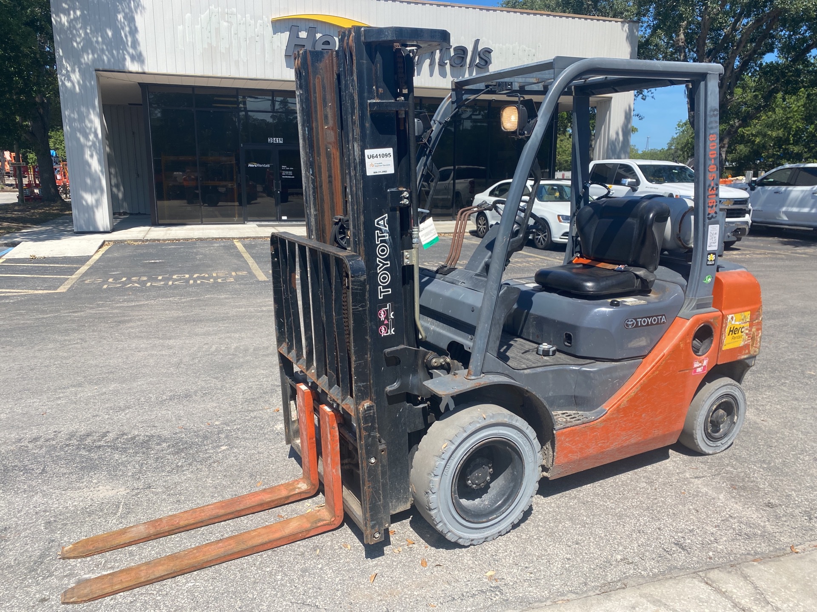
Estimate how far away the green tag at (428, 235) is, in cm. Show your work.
Edges: (423, 220), (432, 245)
Physical span ≈ 16.2 cm
Span in the image = √((432 - 423)² + (245 - 220)²) = 27 px
Focal length ≈ 630 px
Distance from the camera = focal length · physical span / span in the image = 630 · 16.2 / 27 = 378.0 cm
